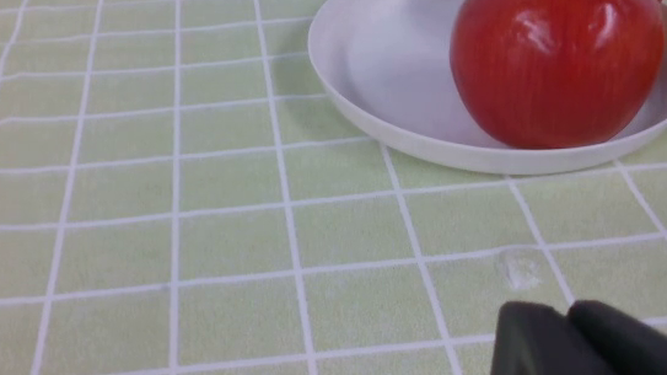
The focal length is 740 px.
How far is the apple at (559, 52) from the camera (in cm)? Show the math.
Real span ≈ 8.1 cm
Endpoints: (456, 18), (652, 84)
Apparent span = √((652 - 456)² + (84 - 18)²) = 207 px
Distance = focal length × real span / apparent span = 740 × 8.1 / 207 = 29.0 cm
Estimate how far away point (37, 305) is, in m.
0.28
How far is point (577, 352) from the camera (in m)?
0.09
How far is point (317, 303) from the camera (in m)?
0.28
